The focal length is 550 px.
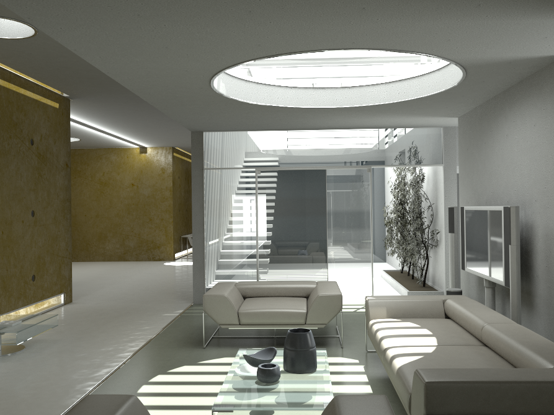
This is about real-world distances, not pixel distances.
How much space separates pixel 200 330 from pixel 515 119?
14.0 ft

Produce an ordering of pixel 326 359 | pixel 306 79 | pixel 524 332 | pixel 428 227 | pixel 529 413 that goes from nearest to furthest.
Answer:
pixel 529 413
pixel 524 332
pixel 326 359
pixel 306 79
pixel 428 227

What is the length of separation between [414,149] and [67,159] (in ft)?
18.0

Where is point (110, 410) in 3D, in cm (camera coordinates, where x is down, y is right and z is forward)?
(92, -75, 249)

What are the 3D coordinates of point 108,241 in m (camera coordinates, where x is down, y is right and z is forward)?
(0.98, -4.88, 15.94)

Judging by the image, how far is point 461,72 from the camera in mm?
5236

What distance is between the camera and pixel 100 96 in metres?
8.76

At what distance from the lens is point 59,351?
19.1 feet

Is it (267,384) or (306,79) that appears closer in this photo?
(267,384)

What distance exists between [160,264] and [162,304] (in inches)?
257

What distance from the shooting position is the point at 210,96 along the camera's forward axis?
19.5 ft

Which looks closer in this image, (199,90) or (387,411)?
(387,411)

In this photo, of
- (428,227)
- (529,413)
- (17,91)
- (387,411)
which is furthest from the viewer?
(428,227)

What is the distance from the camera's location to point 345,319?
286 inches

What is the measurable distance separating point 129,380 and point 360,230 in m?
4.61

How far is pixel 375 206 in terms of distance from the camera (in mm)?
14551

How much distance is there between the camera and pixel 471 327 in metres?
4.43

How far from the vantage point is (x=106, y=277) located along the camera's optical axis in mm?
12241

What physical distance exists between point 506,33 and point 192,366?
12.7 feet

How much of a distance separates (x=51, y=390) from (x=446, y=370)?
324 cm

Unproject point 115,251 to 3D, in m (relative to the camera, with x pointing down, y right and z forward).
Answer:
(1.28, -4.68, 15.93)

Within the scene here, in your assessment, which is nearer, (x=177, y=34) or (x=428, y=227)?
(x=177, y=34)

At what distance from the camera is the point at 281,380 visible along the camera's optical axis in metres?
4.08
